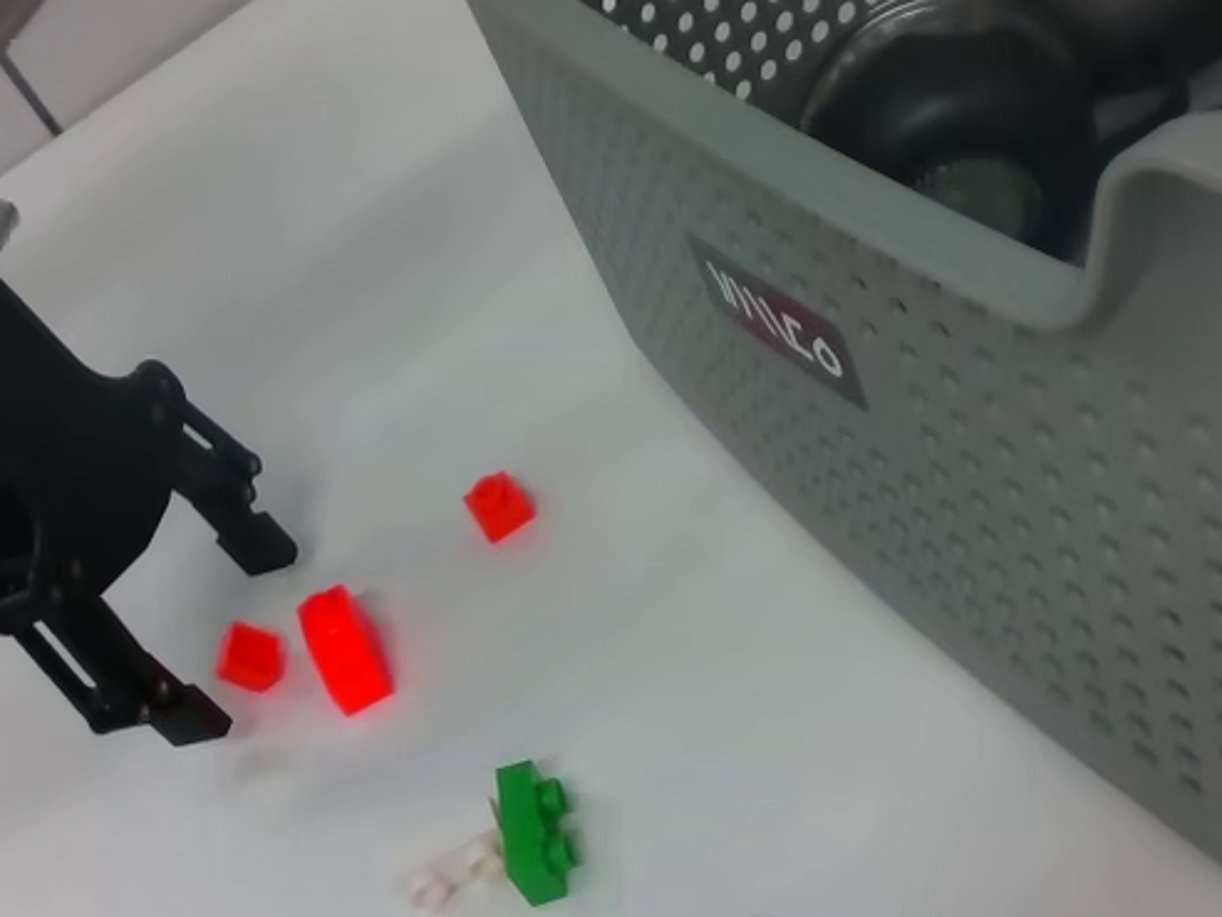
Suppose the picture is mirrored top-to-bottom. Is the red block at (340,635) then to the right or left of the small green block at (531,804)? left
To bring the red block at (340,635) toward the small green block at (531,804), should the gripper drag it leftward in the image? no
